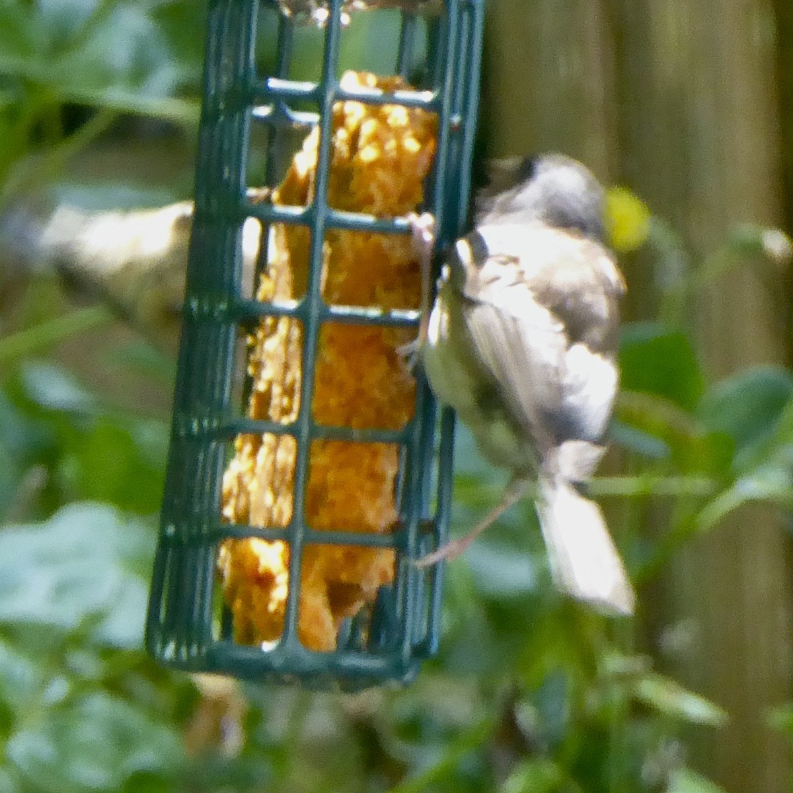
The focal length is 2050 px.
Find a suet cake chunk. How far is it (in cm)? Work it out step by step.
Position in the image: (341, 377)
Opposite edges: (274, 639), (381, 80)
Size in the image = sqrt((381 - 274)^2 + (639 - 80)^2) = 569 px
Actual size: about 11.8 cm
Distance = focal length * actual size / size in the image = 2050 * 11.8 / 569 = 42.5 cm
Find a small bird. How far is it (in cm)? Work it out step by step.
Position in the image: (536, 357)
Opposite edges: (514, 170), (564, 591)
Size in the image = sqrt((564 - 514)^2 + (591 - 170)^2) = 424 px
Actual size: about 9.0 cm
Distance = focal length * actual size / size in the image = 2050 * 9.0 / 424 = 43.5 cm
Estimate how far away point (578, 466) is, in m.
0.432
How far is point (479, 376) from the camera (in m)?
0.429
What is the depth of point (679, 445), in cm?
54.0
